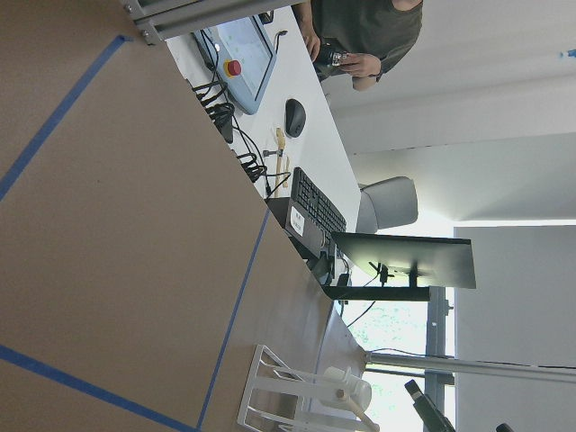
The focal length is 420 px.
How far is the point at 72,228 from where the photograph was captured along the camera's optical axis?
0.42 m

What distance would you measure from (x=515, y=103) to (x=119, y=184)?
7.376ft

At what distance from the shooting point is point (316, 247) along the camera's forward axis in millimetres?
1122

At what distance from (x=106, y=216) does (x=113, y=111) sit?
4.70 inches

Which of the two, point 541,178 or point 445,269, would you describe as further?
point 541,178

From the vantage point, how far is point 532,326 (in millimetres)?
2270

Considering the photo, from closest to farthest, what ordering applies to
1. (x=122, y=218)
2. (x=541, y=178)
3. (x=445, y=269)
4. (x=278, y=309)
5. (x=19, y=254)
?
(x=19, y=254), (x=122, y=218), (x=278, y=309), (x=445, y=269), (x=541, y=178)

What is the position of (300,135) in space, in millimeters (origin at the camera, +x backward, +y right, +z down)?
(-1216, 34, -241)

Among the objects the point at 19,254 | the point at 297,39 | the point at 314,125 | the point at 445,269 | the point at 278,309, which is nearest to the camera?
the point at 19,254

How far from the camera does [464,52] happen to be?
242.7cm

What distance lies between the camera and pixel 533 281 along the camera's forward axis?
237.2 cm

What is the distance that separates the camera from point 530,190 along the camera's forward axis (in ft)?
7.66

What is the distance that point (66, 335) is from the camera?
1.343 feet

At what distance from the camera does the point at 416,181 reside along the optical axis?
2494 millimetres

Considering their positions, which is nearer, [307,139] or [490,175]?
[307,139]

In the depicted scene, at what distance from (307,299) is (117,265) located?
0.56 meters

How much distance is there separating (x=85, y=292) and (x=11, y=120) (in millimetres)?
179

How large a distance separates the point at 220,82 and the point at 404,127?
1886 mm

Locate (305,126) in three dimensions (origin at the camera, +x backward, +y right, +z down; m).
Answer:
(-1.253, 0.051, -0.276)

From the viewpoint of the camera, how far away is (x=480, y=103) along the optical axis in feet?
7.39

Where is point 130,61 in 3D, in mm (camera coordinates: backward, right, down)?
(-496, -187, -186)

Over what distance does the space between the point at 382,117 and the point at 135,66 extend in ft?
7.01

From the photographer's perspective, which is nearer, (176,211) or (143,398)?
(143,398)
